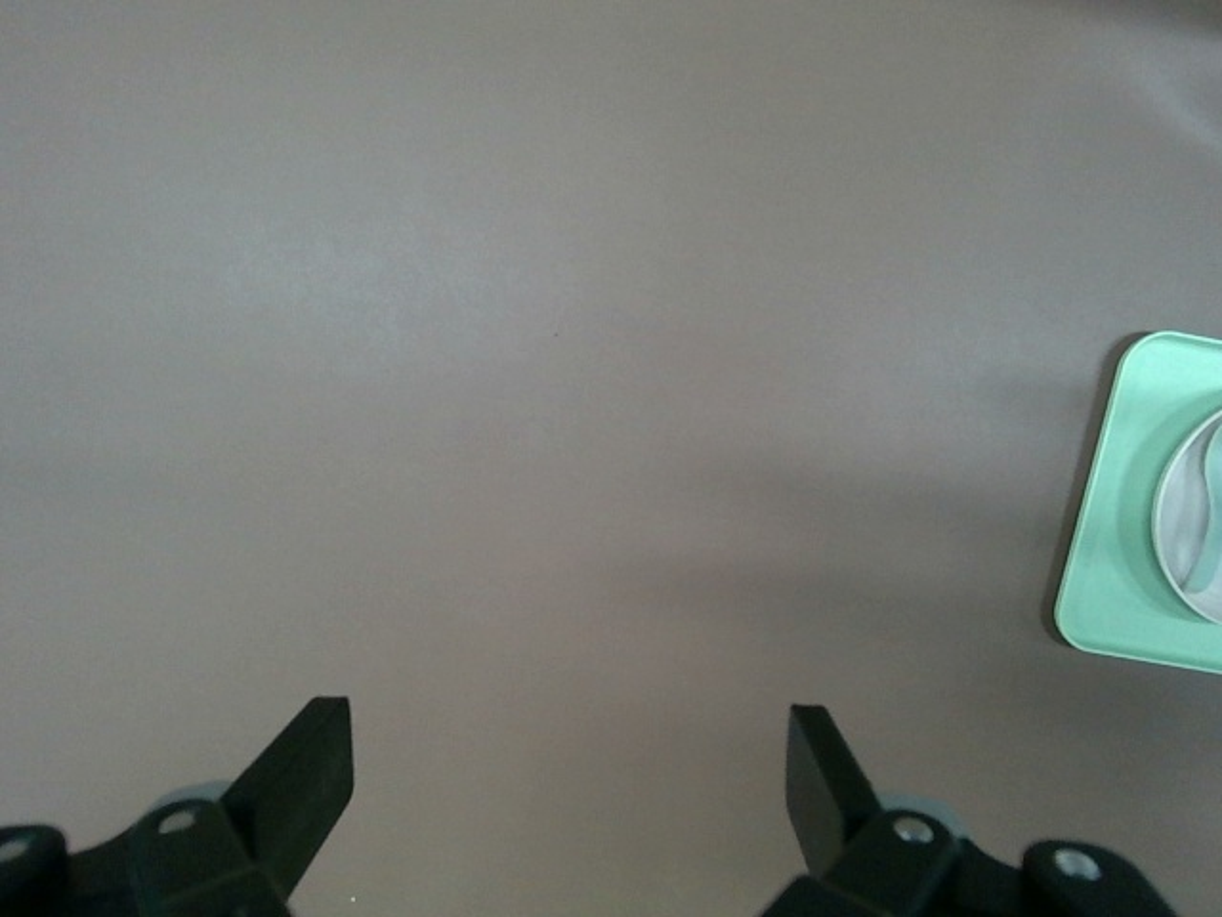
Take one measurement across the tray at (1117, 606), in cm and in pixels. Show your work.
Real size ~ 26.3 cm
Edges: (1138, 341), (1138, 658)
Size in pixels = 658 - 341 = 317 px
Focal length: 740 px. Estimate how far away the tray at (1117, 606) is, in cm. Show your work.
Depth = focal length * real size / size in pixels = 740 * 26.3 / 317 = 61.4 cm
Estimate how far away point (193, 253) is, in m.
0.565
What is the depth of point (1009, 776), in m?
0.628
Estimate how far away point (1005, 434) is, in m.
0.595
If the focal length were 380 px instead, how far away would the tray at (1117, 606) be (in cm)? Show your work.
Depth = focal length * real size / size in pixels = 380 * 26.3 / 317 = 31.5 cm
